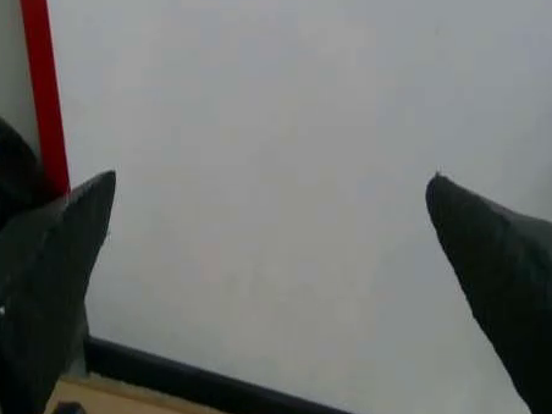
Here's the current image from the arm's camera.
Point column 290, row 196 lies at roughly 475mm from the camera.
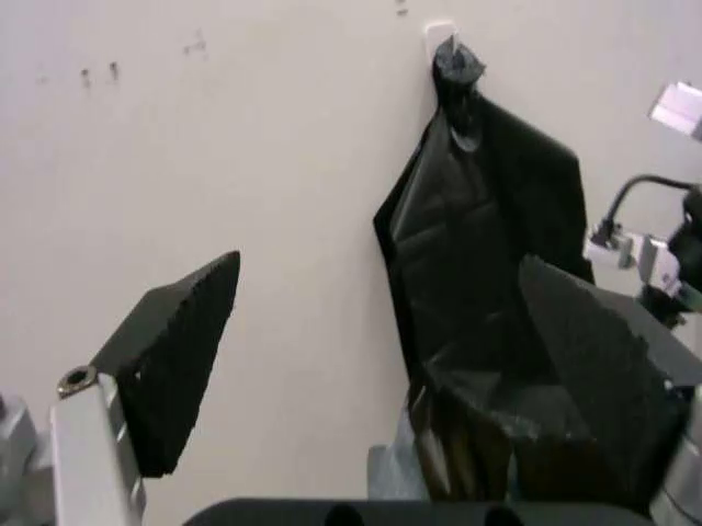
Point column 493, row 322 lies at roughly 491mm from the camera.
